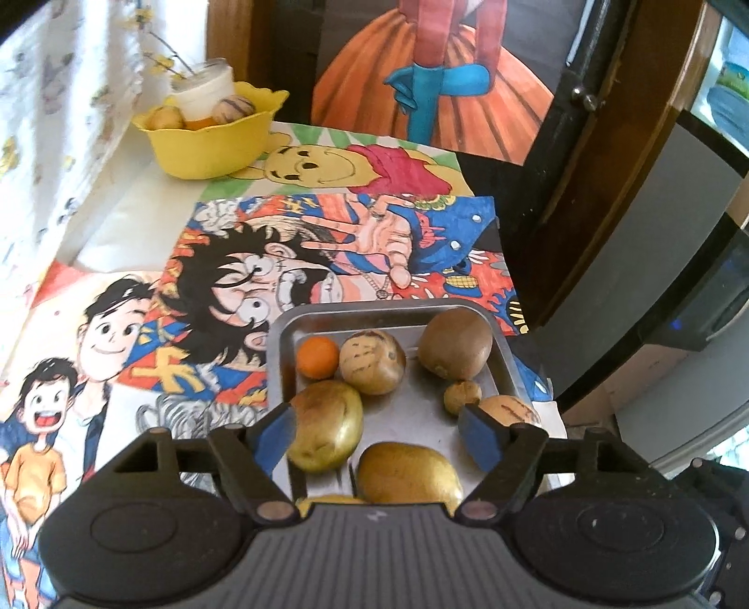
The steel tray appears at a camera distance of 27 centimeters.
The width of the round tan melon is 5 centimeters.
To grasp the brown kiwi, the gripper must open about 5 centimeters.
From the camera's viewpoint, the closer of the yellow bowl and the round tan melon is the round tan melon.
